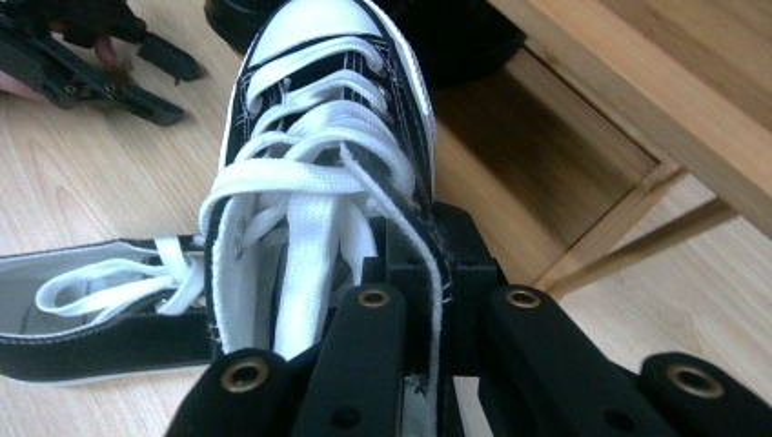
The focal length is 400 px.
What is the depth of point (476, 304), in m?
0.082
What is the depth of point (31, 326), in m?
0.197
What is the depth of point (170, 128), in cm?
30.6
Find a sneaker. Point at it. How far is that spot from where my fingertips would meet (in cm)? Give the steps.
Where the fingertips would meet: at (416, 241), depth: about 11.2 cm
Sneaker: at (102, 319), depth: about 18.9 cm
Ahead = object depth - fingertip depth = 18.9 - 11.2 = 7.7 cm
Right of the fingertips: about -14.5 cm
Down from the fingertips: about 4.2 cm
Straight-line distance = sqrt(ahead^2 + right^2 + down^2) = sqrt(7.7^2 + (-14.5)^2 + 4.2^2) = 16.9 cm
